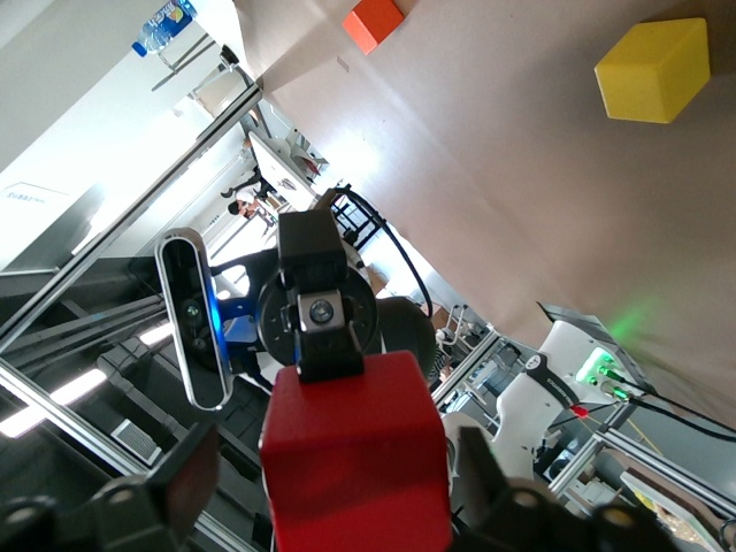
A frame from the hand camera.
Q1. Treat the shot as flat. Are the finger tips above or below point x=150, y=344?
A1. below

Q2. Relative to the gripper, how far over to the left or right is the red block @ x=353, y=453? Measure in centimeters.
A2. 0.5 to the right

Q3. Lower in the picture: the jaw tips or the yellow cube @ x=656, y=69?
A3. the jaw tips

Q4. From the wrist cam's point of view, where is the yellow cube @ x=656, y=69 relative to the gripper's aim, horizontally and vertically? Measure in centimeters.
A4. 20.3 to the right and 18.3 up

